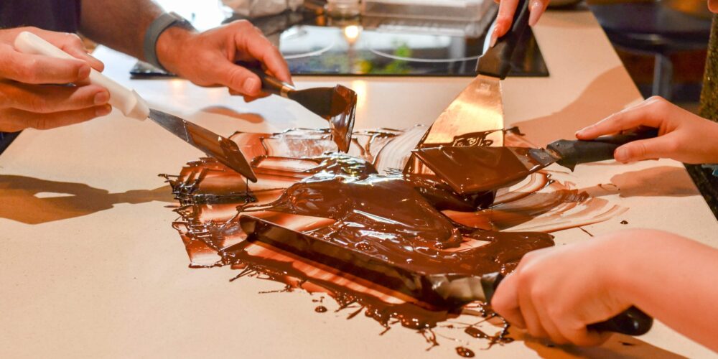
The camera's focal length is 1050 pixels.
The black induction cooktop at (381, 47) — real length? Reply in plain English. End to end, the black induction cooktop at (381, 47) spans about 0.53 m.
